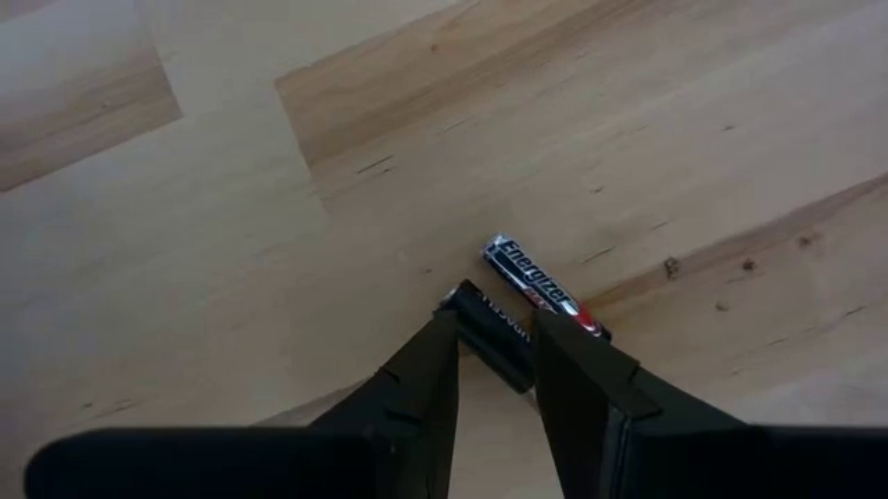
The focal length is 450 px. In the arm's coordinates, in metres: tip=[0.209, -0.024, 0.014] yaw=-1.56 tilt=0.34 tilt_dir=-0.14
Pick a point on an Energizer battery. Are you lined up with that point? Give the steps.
Energizer battery: pixel (547, 289)
Spot straight below the gripper: (481, 321)
Error right in the image ≈ 0.018 m
Error up in the image ≈ 0.010 m
Image right, in the arm's axes = (cos(yaw), sin(yaw)) = (cos(-1.56), sin(-1.56)) = (0.011, -1.000)
Image up, in the arm's axes = (-sin(yaw), cos(yaw)) = (1.000, 0.011)
Move = error right × image right + error up × image up = 0.018 × (0.011, -1.000) + 0.010 × (1.000, 0.011) = (0.010, -0.018) m
Target = tip + move = (0.209, -0.024) + (0.010, -0.018) = (0.219, -0.042) m
Length of the move = √(0.010² + (-0.018)²) = 0.021 m
Lined up (within 0.02 m)? 0.021 ≥ 0.02, so no
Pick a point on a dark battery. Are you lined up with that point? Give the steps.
Dark battery: pixel (489, 330)
Spot straight below the gripper: (481, 321)
Error right in the image ≈ 0.002 m
Error up in the image ≈ -0.002 m
Image right, in the arm's axes = (cos(yaw), sin(yaw)) = (cos(-1.56), sin(-1.56)) = (0.011, -1.000)
Image up, in the arm's axes = (-sin(yaw), cos(yaw)) = (1.000, 0.011)
Move = error right × image right + error up × image up = 0.002 × (0.011, -1.000) + (-0.002) × (1.000, 0.011) = (-0.002, -0.002) m
Target = tip + move = (0.209, -0.024) + (-0.002, -0.002) = (0.207, -0.026) m
Length of the move = √((-0.002)² + (-0.002)²) = 0.003 m
Lined up (within 0.02 m)? 0.003 < 0.02, so yes
